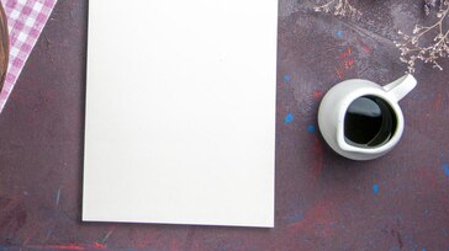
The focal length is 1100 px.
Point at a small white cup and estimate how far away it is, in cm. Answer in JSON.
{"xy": [363, 117], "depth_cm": 84.0}
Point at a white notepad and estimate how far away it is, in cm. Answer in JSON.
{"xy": [181, 81], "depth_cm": 86.0}
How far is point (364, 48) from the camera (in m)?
0.88
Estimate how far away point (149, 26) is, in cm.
85.7
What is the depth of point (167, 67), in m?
0.86
